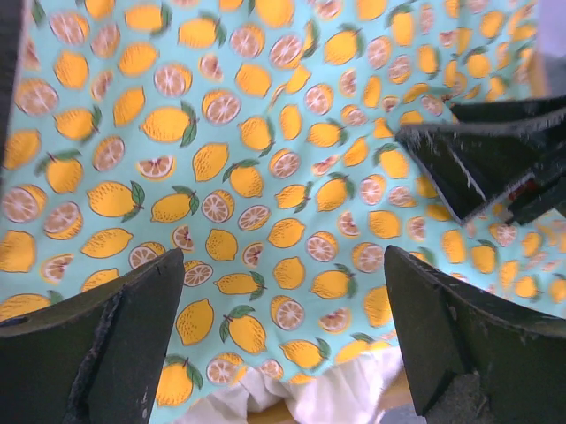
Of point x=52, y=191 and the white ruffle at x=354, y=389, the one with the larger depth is the white ruffle at x=354, y=389.
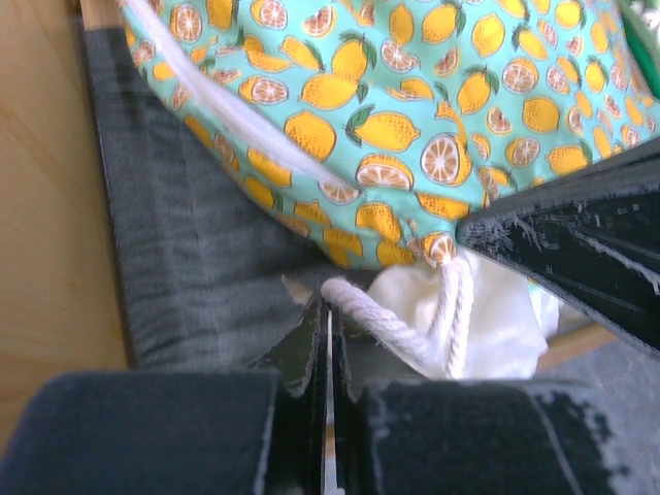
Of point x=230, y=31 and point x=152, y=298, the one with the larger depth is point x=152, y=298.
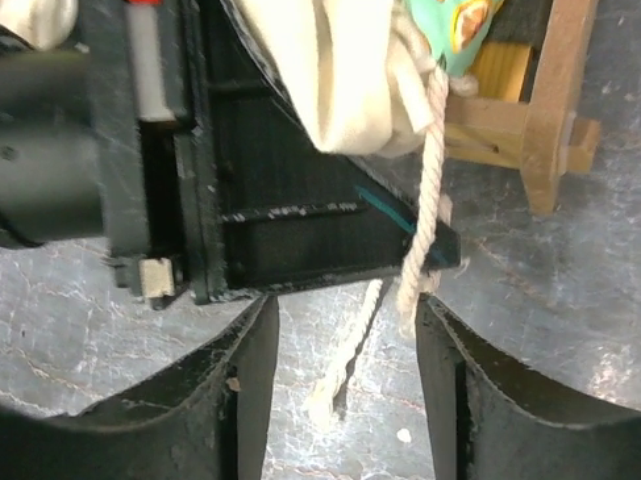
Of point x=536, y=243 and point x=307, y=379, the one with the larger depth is point x=307, y=379.
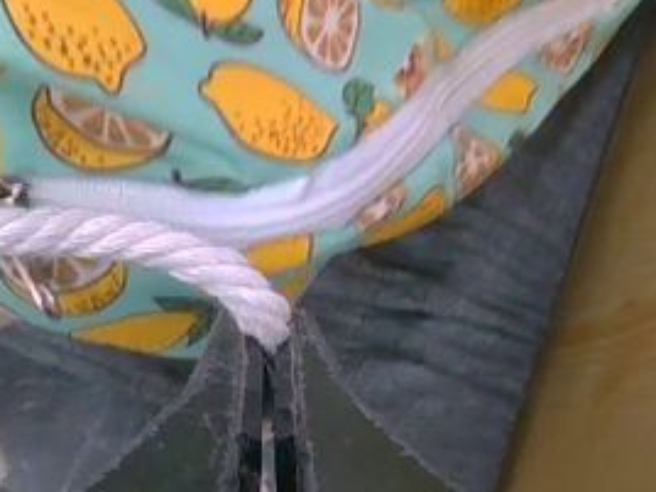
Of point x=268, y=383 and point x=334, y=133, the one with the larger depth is point x=334, y=133.
